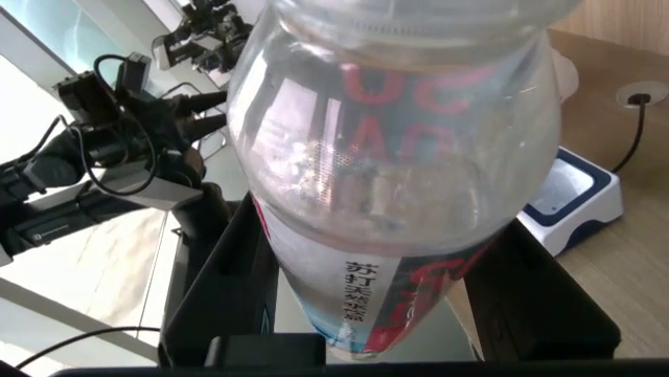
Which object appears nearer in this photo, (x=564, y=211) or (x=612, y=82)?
(x=564, y=211)

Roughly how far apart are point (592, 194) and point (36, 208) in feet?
2.35

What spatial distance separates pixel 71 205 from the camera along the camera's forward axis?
488 millimetres

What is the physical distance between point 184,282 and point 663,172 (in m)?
0.66

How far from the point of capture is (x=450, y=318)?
0.43 metres

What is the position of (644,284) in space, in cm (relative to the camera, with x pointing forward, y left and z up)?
(35.2, -32.5, -10.1)

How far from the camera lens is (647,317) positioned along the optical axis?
333 millimetres

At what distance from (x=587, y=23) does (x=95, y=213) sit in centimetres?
88.3

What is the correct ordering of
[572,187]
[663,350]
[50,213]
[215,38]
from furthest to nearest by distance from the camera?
[215,38] > [50,213] > [572,187] > [663,350]

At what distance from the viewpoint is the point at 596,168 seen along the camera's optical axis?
15.17 inches

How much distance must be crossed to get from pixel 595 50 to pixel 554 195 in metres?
0.41

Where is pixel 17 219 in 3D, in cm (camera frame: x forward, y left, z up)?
(47.3, 44.2, -4.5)

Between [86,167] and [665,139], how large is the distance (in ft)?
2.48

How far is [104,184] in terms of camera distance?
45.1 centimetres

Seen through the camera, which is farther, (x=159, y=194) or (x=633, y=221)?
(x=159, y=194)

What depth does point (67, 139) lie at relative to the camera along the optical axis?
1.440 ft

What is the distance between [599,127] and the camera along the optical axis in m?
0.51

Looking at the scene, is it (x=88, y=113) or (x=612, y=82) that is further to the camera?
(x=612, y=82)

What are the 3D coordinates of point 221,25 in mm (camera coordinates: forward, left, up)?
(1862, 615, 888)

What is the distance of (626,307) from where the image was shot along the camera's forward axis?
0.35m

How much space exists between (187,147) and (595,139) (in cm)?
60.0

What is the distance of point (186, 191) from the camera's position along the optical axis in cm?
51.2

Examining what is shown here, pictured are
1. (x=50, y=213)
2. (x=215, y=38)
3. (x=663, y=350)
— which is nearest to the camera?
(x=663, y=350)
